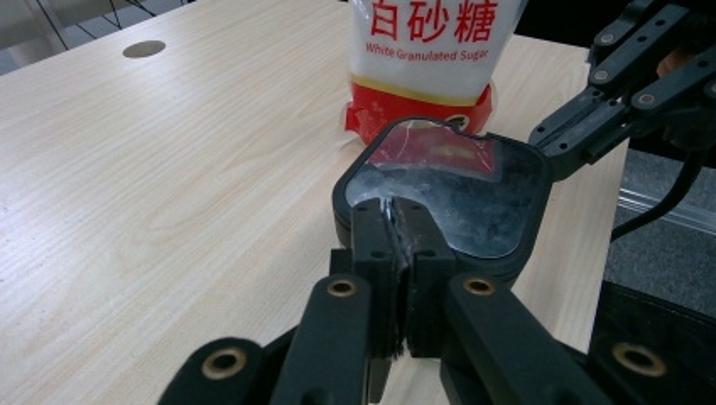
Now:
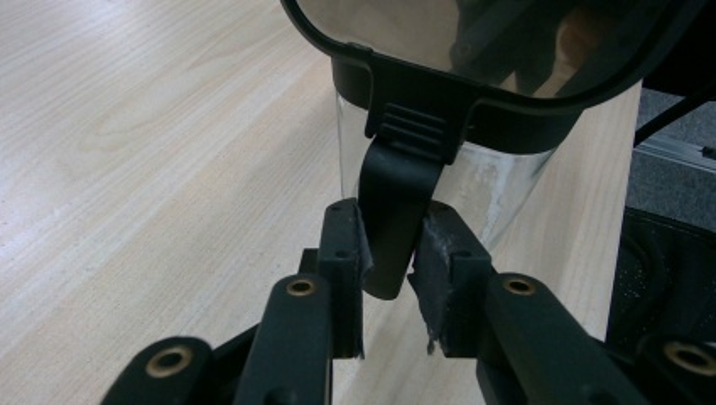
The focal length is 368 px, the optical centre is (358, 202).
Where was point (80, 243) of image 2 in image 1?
[128, 331]
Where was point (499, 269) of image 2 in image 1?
hidden
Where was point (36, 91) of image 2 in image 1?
[101, 188]
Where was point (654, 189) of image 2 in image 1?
[673, 257]
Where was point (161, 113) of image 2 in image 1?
[200, 212]
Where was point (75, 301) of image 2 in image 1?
[121, 385]
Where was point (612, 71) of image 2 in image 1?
moved
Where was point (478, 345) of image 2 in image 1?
on the gripper
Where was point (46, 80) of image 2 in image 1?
[110, 177]
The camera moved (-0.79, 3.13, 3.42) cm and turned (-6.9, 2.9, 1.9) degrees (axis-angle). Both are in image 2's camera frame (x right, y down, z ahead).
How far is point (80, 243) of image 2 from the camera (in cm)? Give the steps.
In image 1: (128, 331)
Lens distortion: small
With the camera's turn undone = (128, 331) rotated by (6.9, -2.9, -1.9) degrees = (114, 294)
Shift in y = 294 - 243 = 51 px
Pixels from centre = 294 - 202 = 92 px
Depth = (focal length * move down - pixels from centre * move ahead) / shift = (368 * 3.13 - 92 * 3.42) / 51 = (1151.84 - 314.64) / 51 = 837.2 / 51 = 16.4 cm
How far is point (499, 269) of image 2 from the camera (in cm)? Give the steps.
In image 1: hidden, so can't triangulate
Depth by eye ~ 15.3 cm
